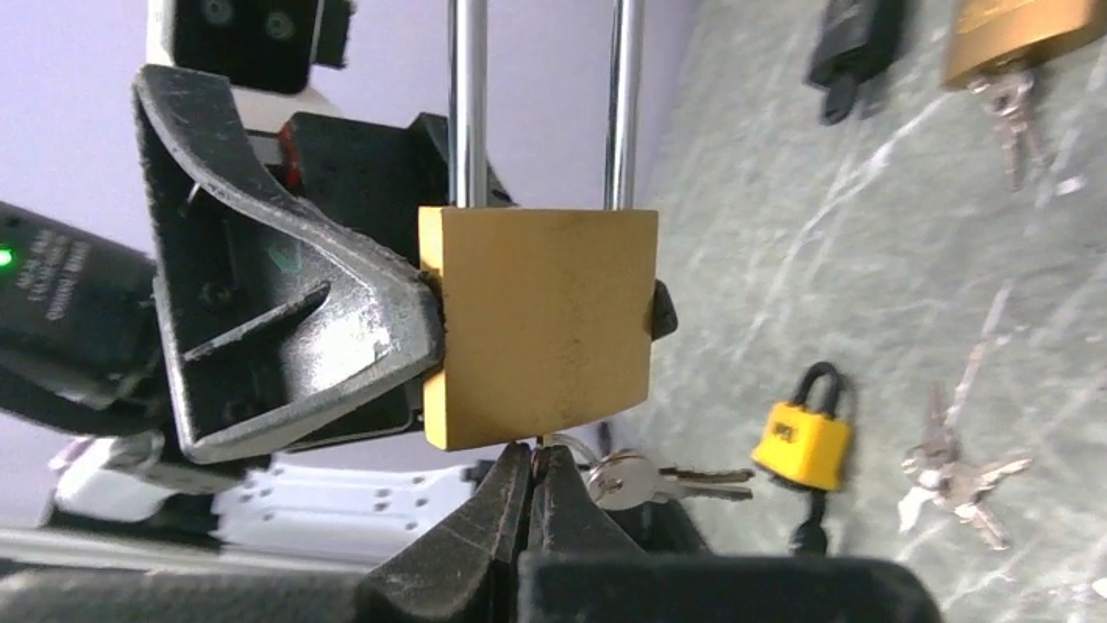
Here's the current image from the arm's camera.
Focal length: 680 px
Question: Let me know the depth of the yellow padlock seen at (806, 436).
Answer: I'd say 335 millimeters.

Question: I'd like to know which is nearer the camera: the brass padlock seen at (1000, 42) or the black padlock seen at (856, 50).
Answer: Going with the brass padlock.

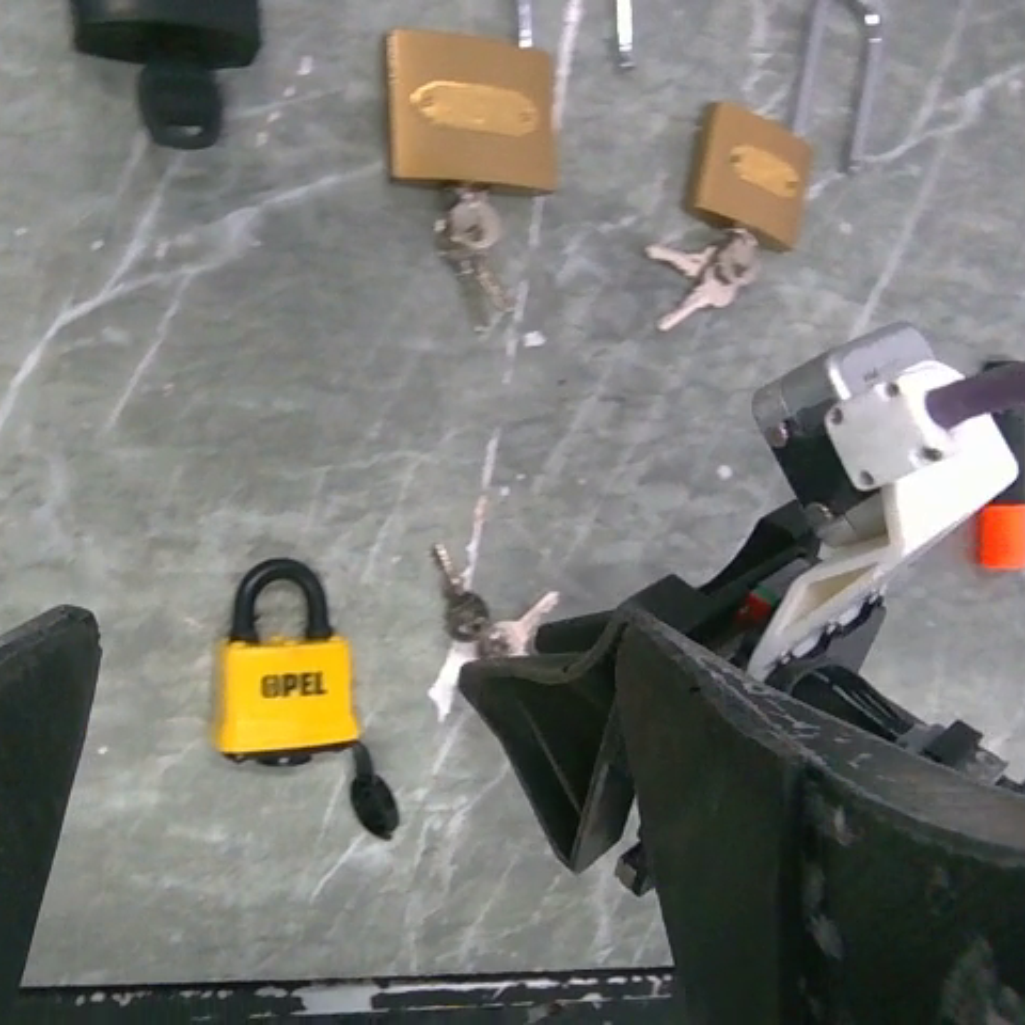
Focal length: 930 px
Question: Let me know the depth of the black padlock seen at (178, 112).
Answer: I'd say 283 millimeters.

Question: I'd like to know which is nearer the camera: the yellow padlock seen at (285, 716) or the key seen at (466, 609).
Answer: Going with the yellow padlock.

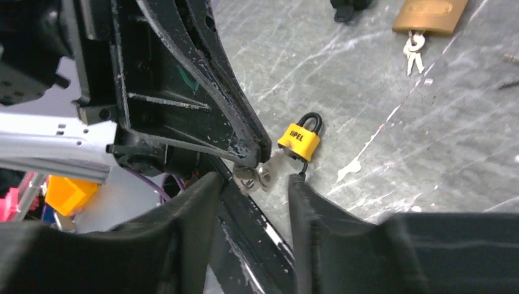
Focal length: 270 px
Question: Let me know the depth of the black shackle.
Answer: I'd say 357 millimeters.

